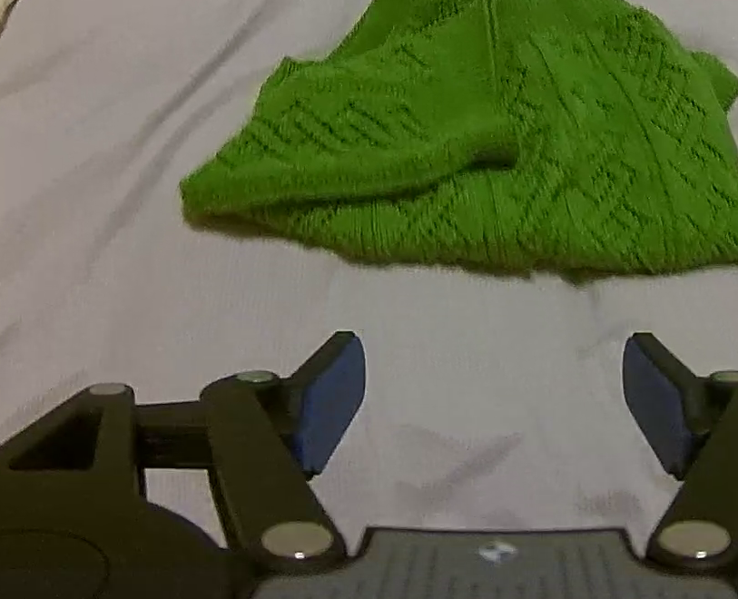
What's the camera's distance to the surface at (582, 495)? Answer in centimetres. Round it. Leave out the unit. -> 38
Give me the depth of the surface at (415, 117). Answer in centimetres. Round it. Leave out the unit. -> 44
the depth at the surface at (221, 407)? Answer in centimetres. Round it. Leave out the unit. -> 10
Give an estimate of the distance between the surface at (343, 490) and the surface at (25, 524). Answer in centimetres. Round it. Leave out the unit. -> 34
Which is farther out, the surface at (25, 524) or the surface at (343, 490)? -> surface at (343, 490)
please estimate depth for the surface at (294, 218)
Answer in centimetres. Round it. Leave out the unit. -> 43
